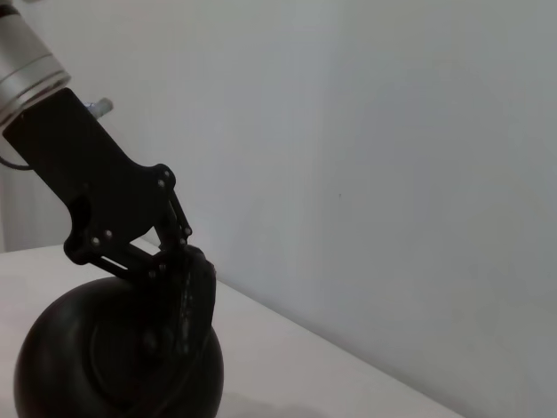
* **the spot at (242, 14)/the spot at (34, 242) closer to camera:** spot at (242, 14)
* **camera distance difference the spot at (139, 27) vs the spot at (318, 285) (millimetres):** 178
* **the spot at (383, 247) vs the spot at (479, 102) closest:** spot at (479, 102)
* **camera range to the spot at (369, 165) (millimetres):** 496
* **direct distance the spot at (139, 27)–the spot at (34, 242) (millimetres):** 598
